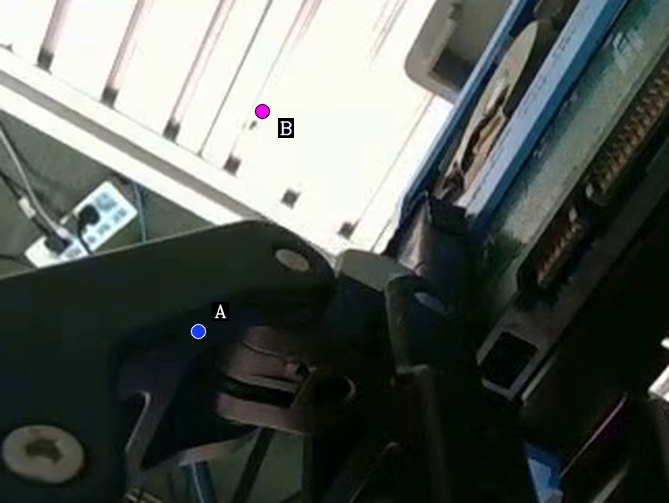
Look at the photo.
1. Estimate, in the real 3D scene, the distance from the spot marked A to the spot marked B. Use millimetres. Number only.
425
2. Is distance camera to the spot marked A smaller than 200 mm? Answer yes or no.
yes
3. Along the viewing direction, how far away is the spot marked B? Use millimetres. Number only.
510
